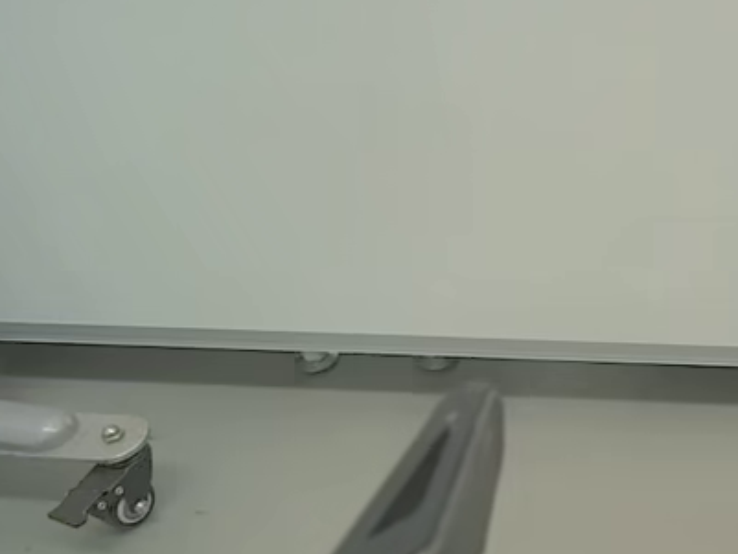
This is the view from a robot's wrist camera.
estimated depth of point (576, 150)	615 millimeters
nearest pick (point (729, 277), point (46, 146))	point (729, 277)
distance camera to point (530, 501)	689 millimeters
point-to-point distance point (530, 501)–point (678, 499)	115 millimeters
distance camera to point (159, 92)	698 millimeters
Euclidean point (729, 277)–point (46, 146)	510 millimeters
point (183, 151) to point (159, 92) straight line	45 millimeters
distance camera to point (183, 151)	722 millimeters
